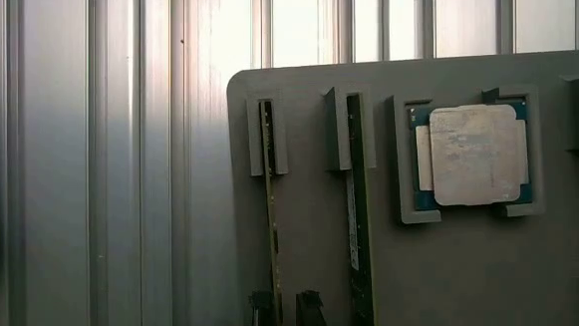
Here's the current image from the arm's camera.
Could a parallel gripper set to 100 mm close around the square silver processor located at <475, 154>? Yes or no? yes
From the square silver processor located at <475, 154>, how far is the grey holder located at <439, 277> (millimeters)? around 60 mm
